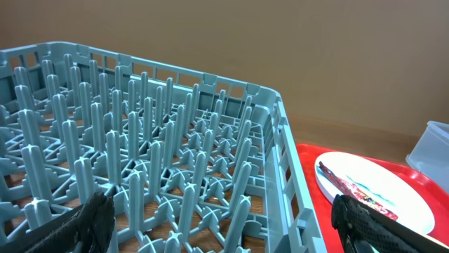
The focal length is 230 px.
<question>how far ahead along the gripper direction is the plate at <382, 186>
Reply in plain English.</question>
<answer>Around 10.1 in to go.</answer>
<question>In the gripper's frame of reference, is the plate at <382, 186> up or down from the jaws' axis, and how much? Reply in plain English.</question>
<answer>Move 8.3 in down.</answer>
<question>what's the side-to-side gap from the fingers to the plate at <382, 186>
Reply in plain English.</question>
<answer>Something like 11.5 in to the right.</answer>
